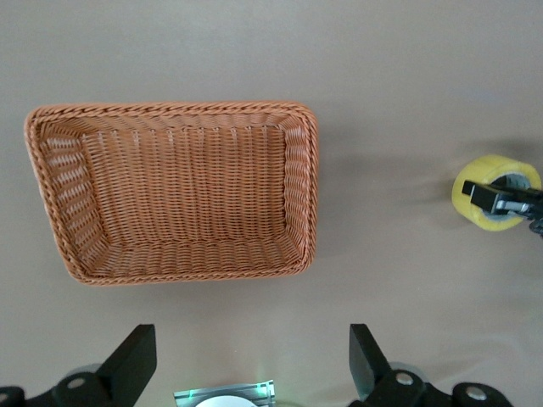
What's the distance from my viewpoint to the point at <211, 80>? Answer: approximately 425 millimeters
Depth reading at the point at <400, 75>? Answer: approximately 444 millimeters
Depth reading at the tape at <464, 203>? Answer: approximately 498 millimeters
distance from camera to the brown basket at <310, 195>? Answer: approximately 433 millimeters
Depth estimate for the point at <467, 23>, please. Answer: approximately 427 millimeters
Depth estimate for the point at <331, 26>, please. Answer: approximately 413 millimeters
